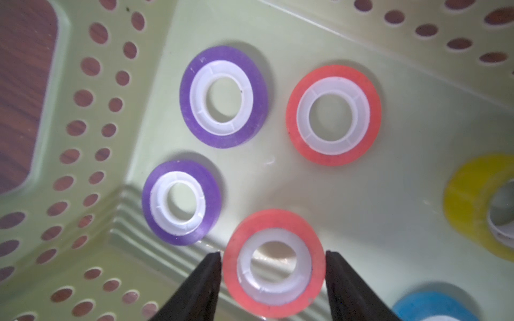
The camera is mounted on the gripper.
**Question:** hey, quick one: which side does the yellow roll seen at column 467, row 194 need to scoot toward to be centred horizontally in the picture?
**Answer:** left

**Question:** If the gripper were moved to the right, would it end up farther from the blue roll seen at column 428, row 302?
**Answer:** no

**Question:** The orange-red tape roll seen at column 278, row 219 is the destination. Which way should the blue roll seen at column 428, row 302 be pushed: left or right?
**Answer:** left

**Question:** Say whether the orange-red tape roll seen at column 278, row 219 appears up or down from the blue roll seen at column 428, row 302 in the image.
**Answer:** up

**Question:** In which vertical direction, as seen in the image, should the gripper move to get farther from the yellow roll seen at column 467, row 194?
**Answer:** down

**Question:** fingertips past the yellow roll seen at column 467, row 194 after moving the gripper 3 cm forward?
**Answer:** yes

